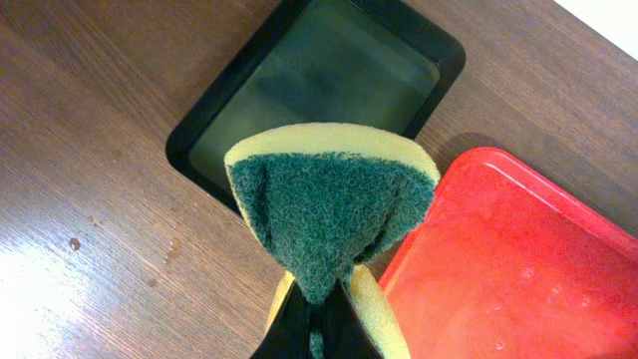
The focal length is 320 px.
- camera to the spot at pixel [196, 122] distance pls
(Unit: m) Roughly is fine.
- 0.31 meters
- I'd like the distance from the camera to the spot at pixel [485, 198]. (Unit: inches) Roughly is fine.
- 14 inches
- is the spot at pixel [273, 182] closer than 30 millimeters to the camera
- no
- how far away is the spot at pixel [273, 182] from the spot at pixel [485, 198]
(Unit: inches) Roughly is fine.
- 13 inches
